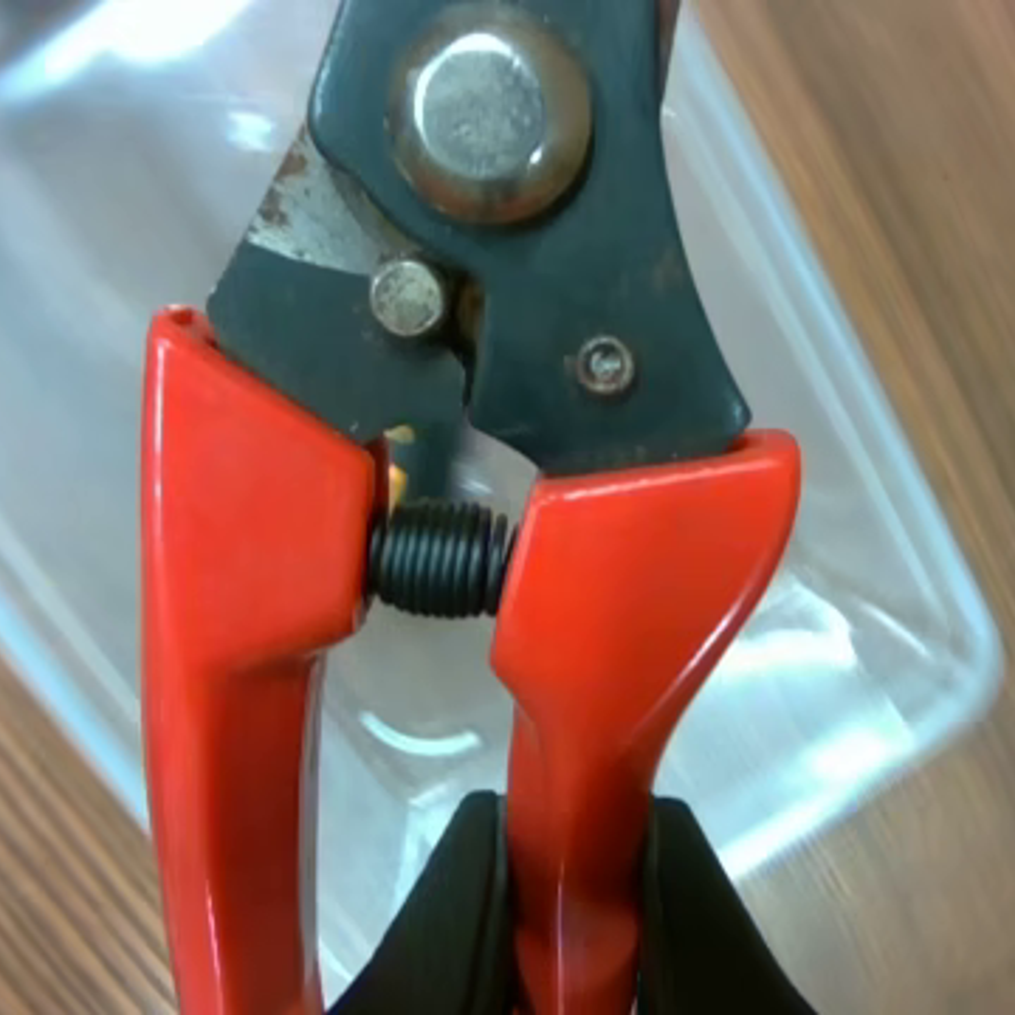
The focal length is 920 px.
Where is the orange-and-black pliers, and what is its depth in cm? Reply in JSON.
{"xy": [458, 280], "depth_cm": 6.5}
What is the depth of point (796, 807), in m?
0.321
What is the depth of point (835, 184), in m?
0.286
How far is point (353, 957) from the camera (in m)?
0.316
